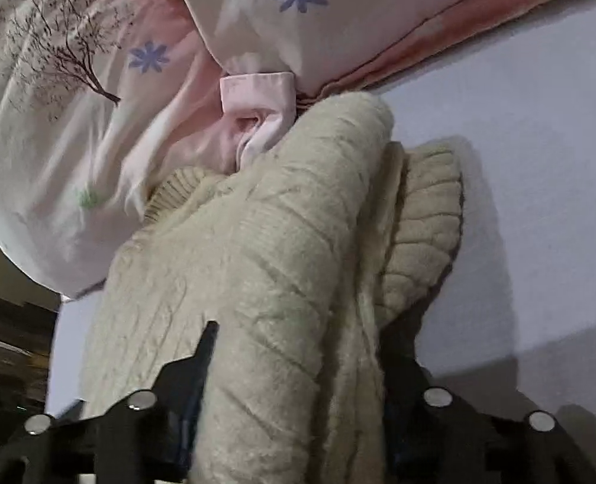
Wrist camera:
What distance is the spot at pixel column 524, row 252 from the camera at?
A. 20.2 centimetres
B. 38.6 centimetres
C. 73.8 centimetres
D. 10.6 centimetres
D
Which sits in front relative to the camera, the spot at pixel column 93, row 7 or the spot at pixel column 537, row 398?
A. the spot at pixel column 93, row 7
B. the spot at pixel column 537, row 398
B
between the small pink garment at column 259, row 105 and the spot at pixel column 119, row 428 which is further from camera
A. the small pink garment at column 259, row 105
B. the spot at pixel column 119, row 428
A
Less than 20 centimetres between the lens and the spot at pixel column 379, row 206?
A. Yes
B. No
A
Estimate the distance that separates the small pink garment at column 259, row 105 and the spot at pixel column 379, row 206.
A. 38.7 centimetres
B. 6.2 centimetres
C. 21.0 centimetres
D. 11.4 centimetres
D
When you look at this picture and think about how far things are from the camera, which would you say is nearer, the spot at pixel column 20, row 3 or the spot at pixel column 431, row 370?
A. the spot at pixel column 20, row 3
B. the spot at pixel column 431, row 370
B
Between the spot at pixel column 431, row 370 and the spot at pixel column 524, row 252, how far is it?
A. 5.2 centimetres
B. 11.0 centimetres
A
